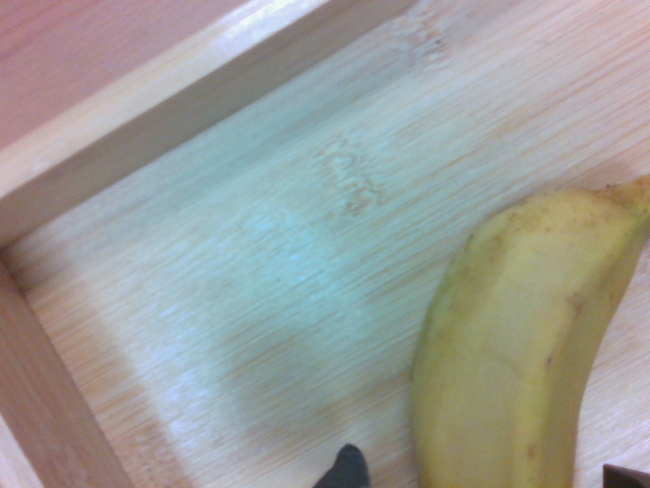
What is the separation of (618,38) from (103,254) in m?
0.150

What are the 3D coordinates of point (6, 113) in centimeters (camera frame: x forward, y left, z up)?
(17.3, 8.9, 3.5)

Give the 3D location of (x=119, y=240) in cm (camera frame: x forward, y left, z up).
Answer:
(17.0, 5.7, -0.1)

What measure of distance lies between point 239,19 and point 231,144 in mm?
42

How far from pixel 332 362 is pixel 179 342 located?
0.042 m

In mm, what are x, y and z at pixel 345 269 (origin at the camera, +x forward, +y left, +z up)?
(167, -5, -9)

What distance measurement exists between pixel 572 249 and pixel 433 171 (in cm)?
4.5

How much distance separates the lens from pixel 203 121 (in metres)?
0.160

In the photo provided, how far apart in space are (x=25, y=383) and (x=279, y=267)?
0.068 meters

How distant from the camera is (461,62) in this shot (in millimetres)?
166

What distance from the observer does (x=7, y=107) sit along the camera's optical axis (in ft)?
0.567

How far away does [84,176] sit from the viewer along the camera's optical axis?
5.91 inches

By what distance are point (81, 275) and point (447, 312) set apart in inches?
3.89

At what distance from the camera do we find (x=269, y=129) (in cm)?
16.8

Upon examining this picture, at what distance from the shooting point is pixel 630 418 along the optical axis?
6.38 inches

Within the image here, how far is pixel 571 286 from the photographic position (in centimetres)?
13.5

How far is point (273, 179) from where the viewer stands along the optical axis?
16.8cm

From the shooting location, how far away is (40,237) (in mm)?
170
